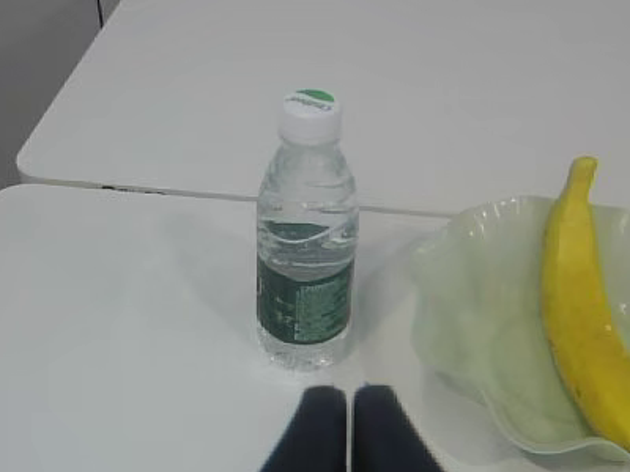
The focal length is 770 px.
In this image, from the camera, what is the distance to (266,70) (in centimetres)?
77.9

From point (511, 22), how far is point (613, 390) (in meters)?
0.574

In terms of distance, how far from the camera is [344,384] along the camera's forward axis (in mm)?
471

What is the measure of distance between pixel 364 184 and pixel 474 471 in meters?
0.276

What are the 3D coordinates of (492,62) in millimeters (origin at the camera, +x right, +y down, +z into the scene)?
(186, -183, 812)

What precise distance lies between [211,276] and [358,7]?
48.1cm

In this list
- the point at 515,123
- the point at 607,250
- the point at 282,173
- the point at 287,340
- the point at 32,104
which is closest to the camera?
the point at 282,173

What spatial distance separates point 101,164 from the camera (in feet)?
2.106

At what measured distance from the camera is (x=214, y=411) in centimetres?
45.3

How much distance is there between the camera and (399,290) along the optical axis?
0.537 meters

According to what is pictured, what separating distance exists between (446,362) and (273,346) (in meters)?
0.104

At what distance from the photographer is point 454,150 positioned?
682 millimetres

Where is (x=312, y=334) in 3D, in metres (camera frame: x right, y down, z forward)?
(-0.001, 0.058, 0.452)

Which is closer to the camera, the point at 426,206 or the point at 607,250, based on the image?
the point at 607,250

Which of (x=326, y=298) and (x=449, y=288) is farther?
(x=449, y=288)

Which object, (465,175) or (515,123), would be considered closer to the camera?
(465,175)

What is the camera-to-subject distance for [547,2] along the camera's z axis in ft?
3.073

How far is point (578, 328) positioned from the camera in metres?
0.468

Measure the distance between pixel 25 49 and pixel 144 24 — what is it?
0.465 m

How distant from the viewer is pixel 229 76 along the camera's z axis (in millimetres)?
768

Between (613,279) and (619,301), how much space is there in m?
0.015

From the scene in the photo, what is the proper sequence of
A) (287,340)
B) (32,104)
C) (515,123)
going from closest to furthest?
(287,340), (515,123), (32,104)

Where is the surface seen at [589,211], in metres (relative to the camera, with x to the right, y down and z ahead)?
(0.181, -0.016, 0.508)
